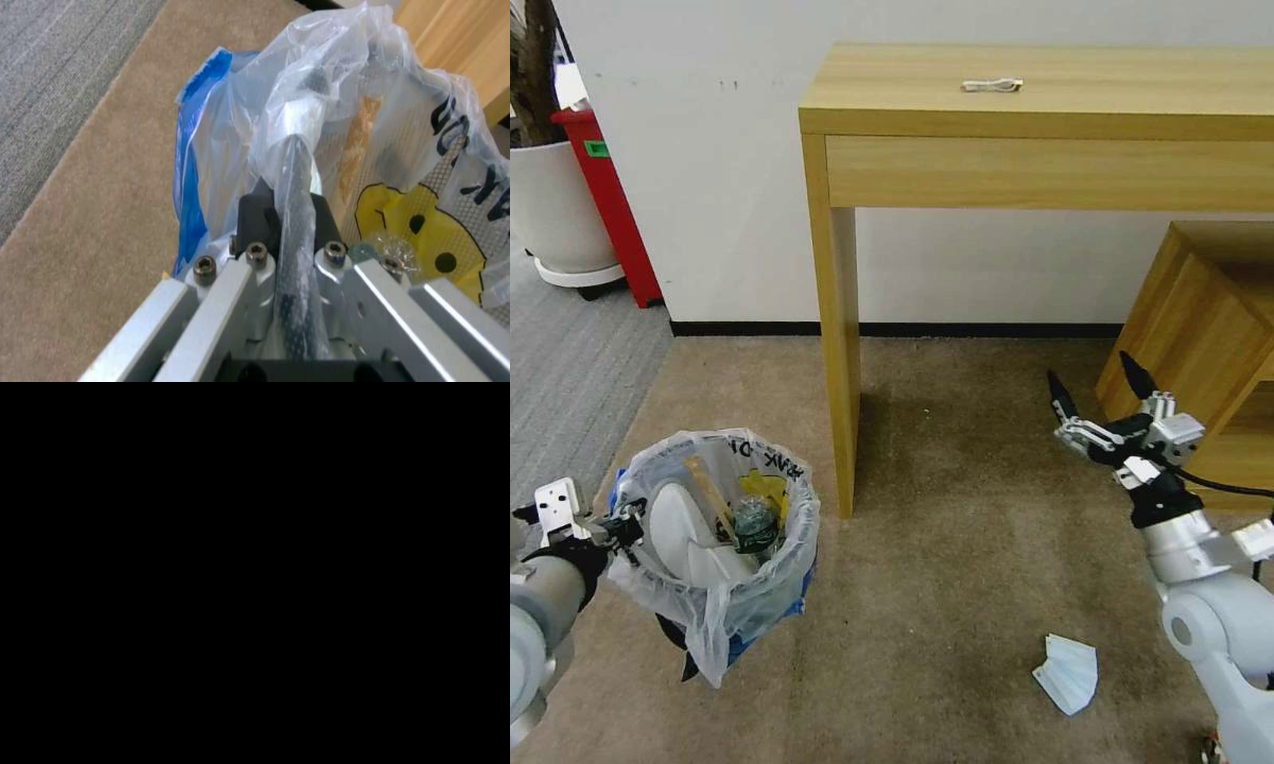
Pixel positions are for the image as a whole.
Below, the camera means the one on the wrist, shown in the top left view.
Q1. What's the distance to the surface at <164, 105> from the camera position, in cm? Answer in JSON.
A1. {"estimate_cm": 59.2}

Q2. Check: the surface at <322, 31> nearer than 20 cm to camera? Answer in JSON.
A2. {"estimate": true}

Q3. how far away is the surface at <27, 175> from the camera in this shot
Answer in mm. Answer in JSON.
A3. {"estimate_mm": 457}

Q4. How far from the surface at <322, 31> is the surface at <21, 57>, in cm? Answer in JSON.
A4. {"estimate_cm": 66.9}

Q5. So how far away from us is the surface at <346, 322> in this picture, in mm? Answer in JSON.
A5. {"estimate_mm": 90}

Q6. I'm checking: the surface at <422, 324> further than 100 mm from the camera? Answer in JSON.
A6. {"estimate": false}

